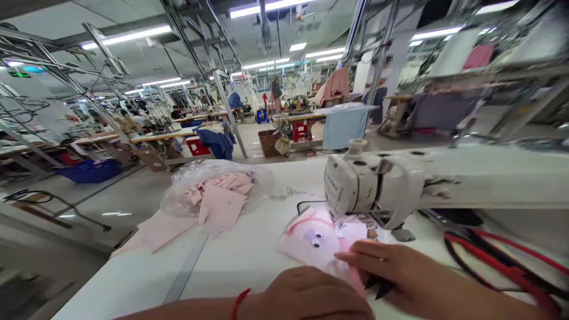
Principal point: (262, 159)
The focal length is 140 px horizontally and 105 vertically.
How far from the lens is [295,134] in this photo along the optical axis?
2.23 m

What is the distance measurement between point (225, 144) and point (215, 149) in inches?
9.10

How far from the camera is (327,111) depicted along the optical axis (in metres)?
1.64

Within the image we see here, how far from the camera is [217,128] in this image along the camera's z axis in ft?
5.57

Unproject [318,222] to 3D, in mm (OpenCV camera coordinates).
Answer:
(117, 175, 290)

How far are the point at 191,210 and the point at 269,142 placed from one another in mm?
1692

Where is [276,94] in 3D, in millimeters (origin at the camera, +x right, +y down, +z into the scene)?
(133, -872, 1396)

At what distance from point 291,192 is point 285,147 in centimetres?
140.2

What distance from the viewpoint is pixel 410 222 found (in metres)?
0.27

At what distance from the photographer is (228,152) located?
1.80 meters

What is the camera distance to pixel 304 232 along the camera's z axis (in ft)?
0.91

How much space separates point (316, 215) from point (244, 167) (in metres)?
0.28

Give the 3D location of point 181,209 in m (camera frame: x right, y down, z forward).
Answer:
(-0.220, 0.175, 0.374)

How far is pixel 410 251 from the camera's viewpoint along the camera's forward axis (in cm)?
18.0

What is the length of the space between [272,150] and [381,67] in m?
1.65

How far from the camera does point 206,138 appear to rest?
1.68 metres

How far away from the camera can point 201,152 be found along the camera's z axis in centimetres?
266.4
